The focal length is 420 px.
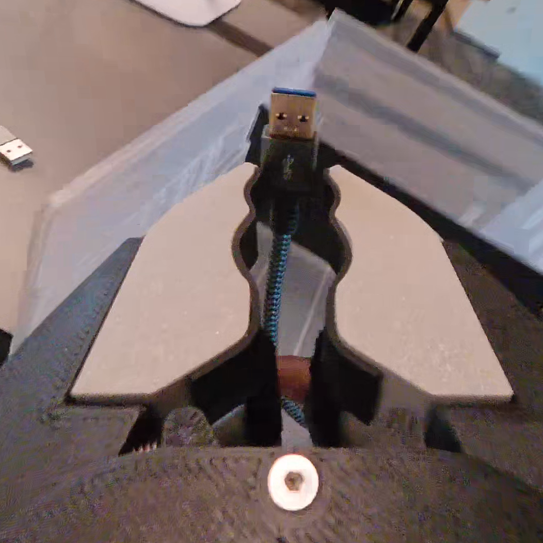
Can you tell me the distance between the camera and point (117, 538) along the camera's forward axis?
0.05m

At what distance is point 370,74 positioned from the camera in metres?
0.29

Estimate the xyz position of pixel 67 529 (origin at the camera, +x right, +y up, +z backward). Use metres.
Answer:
(-0.022, -0.027, -0.053)

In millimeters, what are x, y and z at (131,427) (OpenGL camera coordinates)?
(-19, -21, -66)

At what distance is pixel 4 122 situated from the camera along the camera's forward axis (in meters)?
0.24

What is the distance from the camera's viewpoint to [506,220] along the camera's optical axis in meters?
0.32

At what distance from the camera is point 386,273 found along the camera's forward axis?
86 millimetres

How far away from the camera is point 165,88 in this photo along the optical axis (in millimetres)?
316

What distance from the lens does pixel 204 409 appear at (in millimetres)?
75

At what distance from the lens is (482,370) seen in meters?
0.07

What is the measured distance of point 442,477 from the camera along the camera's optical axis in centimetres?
5.5
